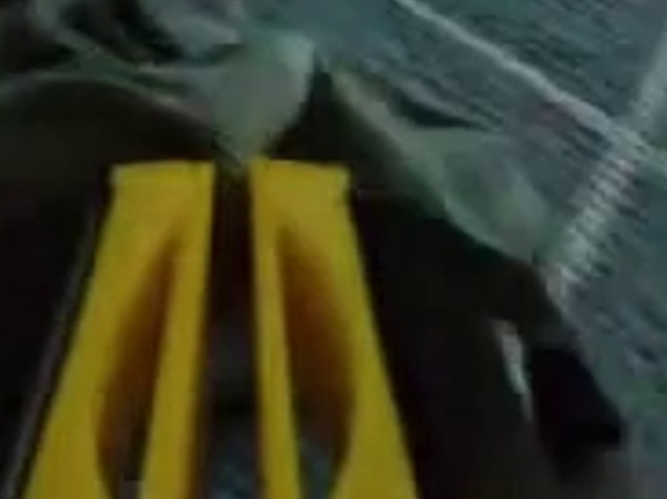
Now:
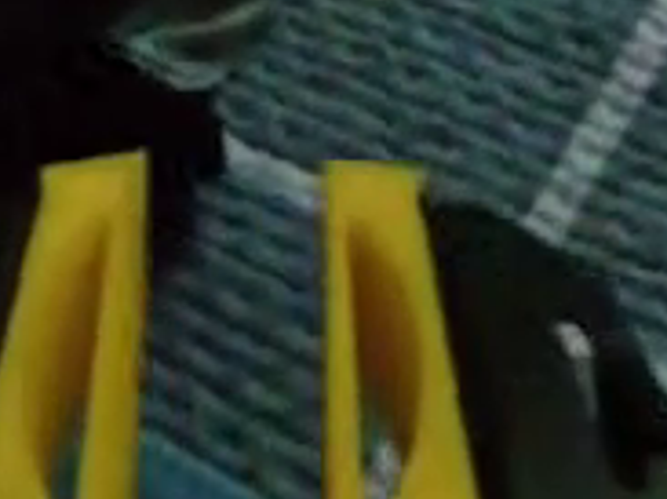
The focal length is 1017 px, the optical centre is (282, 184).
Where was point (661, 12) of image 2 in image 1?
[581, 219]
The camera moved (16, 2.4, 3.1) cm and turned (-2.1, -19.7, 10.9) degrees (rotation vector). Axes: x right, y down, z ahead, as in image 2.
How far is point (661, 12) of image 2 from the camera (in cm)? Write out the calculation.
Same point in image 1: (581, 219)
Lens distortion: too large to triangulate
Estimated depth ≈ 40.6 cm
